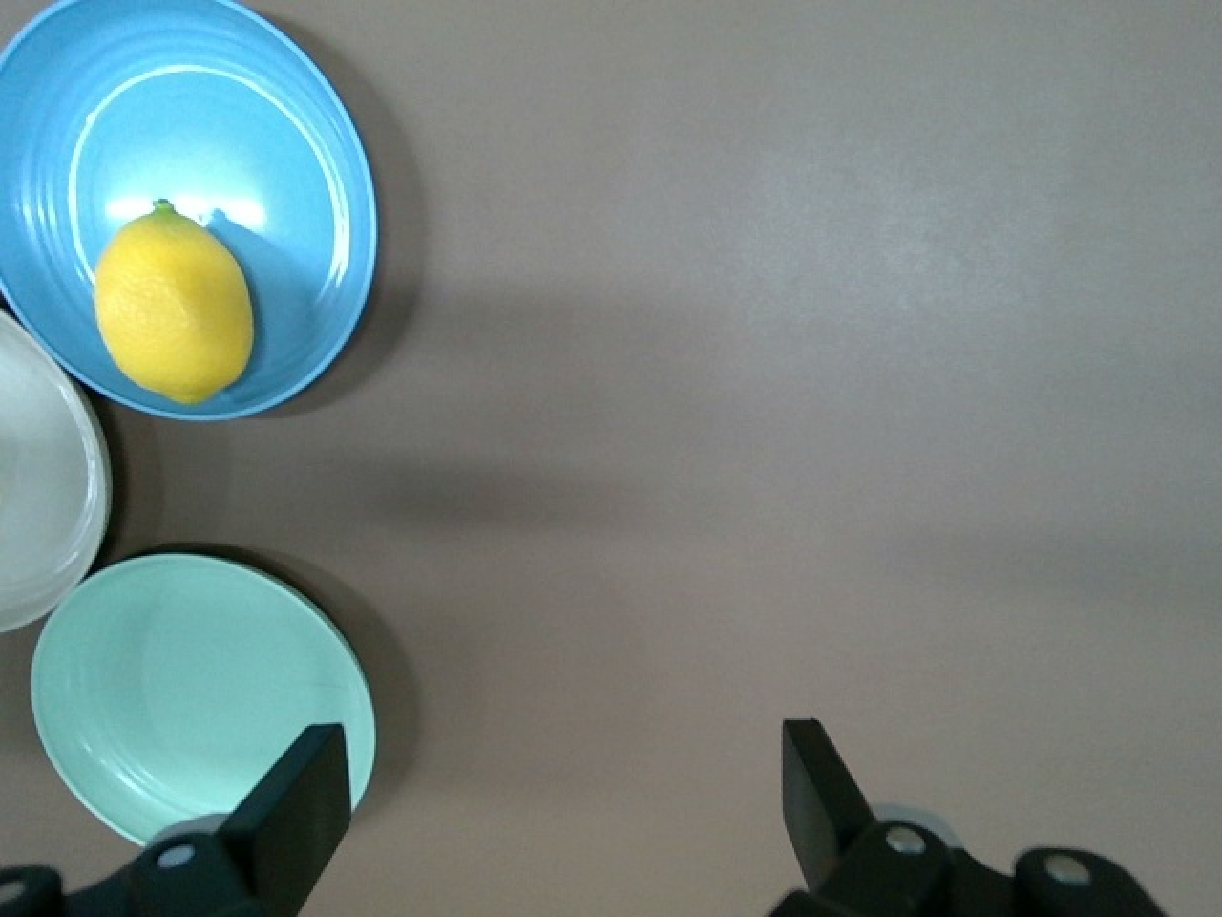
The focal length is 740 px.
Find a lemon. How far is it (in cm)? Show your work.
Pixel: (172, 297)
Edges: (111, 354), (235, 261)
Span in the image = sqrt((235 - 111)**2 + (354 - 261)**2) = 155 px
Actual span ~ 6.8 cm
Distance from the camera = focal length * actual span / span in the image = 740 * 6.8 / 155 = 32.5 cm
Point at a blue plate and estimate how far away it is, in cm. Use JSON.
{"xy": [138, 104], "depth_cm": 35.4}
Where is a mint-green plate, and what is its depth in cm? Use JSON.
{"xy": [184, 667], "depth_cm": 42.8}
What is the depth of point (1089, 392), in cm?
36.3
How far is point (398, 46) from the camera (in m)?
0.35
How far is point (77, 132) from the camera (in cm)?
35.7
